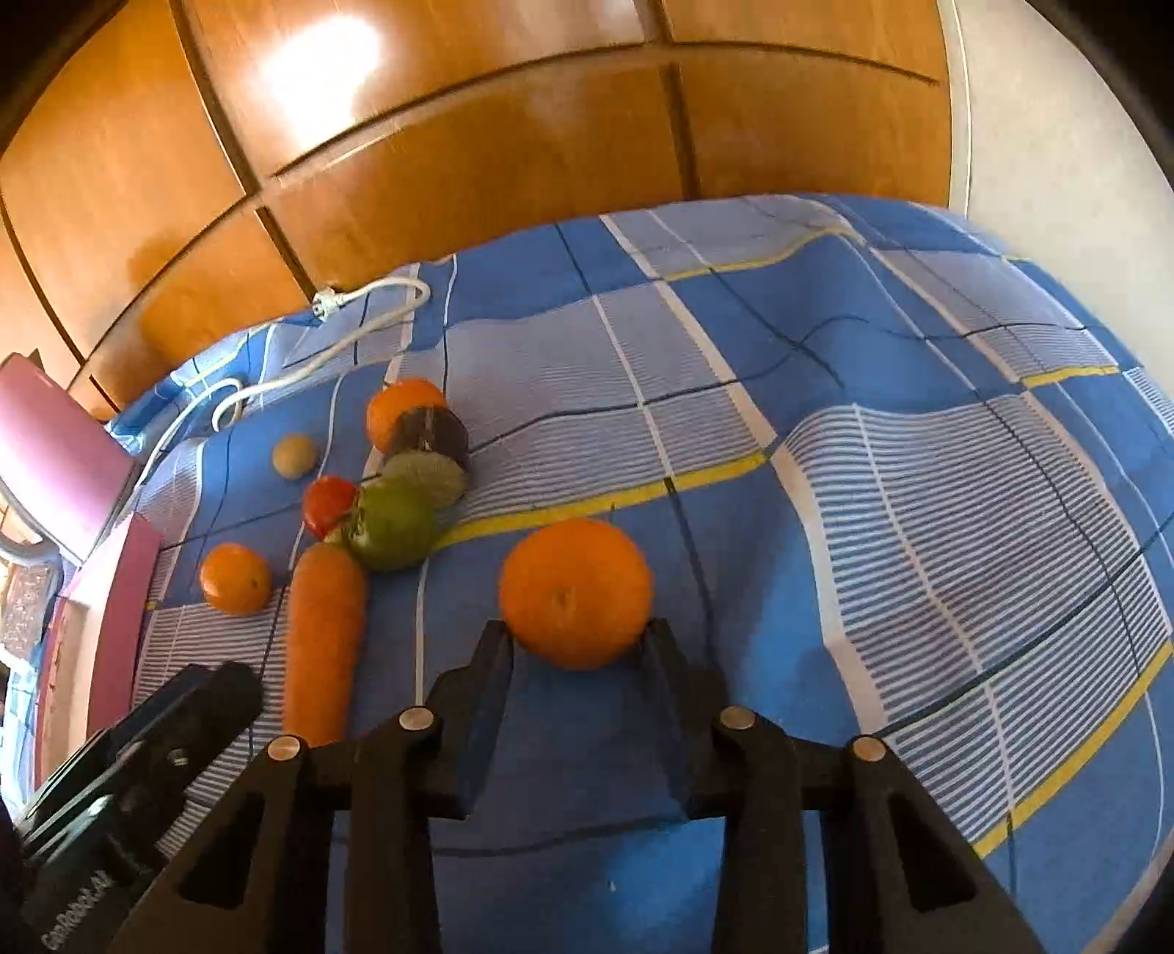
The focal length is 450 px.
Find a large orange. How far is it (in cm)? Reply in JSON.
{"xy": [577, 584], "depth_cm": 11.0}
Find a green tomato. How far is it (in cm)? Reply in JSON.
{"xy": [393, 531], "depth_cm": 15.0}
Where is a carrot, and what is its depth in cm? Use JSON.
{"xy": [328, 591], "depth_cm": 13.6}
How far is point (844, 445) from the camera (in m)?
0.139
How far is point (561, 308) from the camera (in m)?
0.249
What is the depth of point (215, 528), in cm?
21.3
